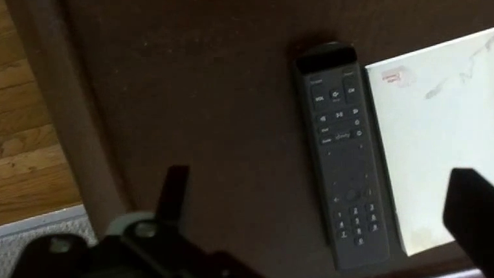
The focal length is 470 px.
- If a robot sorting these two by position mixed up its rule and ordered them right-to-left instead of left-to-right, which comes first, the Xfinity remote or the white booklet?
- the white booklet
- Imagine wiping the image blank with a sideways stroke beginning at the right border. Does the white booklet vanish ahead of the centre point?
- yes
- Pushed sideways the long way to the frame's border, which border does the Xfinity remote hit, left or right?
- left
